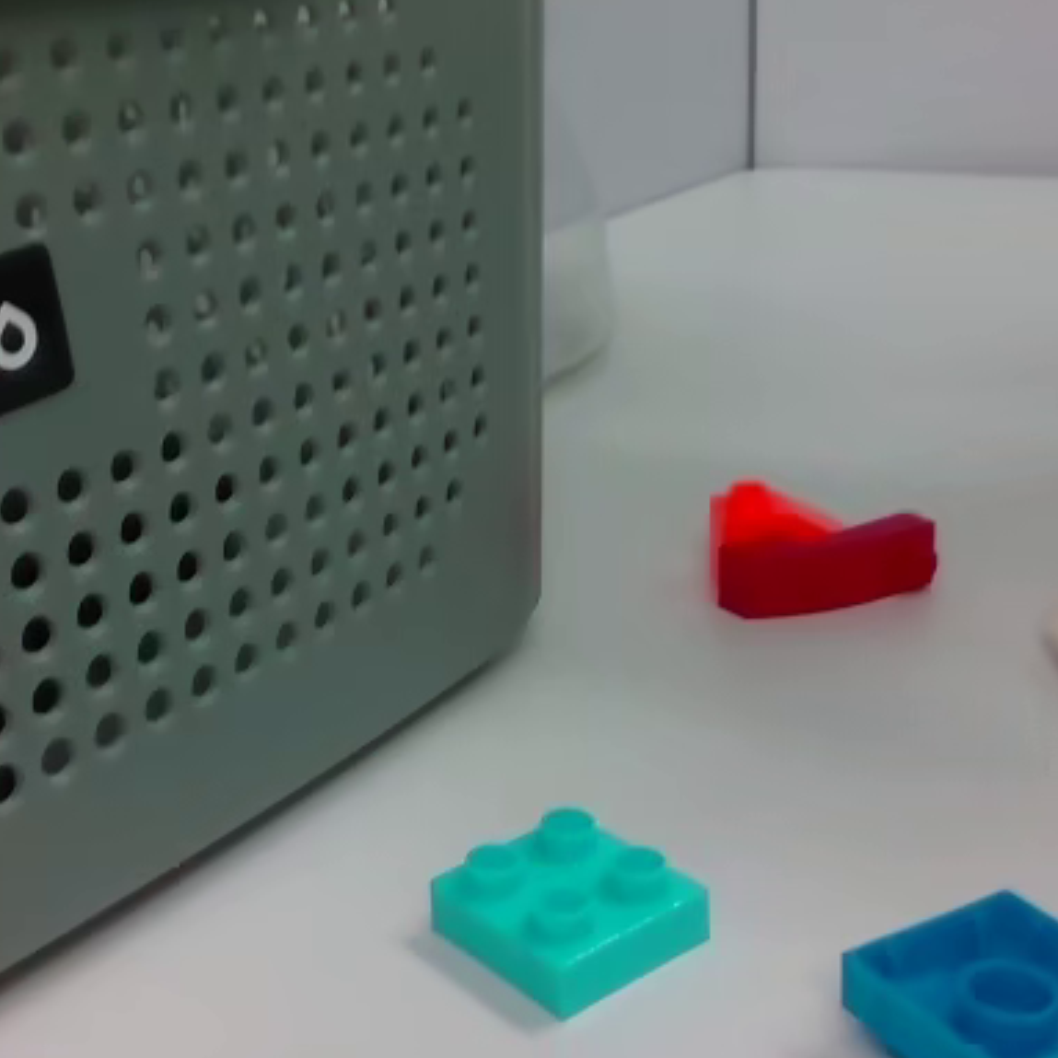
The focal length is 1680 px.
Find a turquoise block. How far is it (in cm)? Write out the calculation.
Location: (570, 904)
Opposite edges: (475, 960), (662, 854)
Apparent size = √((662 − 475)² + (960 − 854)²) = 215 px
Real size ≈ 3.4 cm
Depth = focal length × real size ÷ apparent size = 1680 × 3.4 ÷ 215 = 26.6 cm
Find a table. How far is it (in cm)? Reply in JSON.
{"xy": [965, 335], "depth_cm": 57.3}
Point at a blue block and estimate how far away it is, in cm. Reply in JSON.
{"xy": [1012, 1012], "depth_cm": 22.9}
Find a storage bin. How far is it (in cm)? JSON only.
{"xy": [29, 639], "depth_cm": 25.2}
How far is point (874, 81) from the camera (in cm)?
85.4
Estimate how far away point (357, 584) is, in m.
0.308
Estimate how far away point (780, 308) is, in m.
0.630
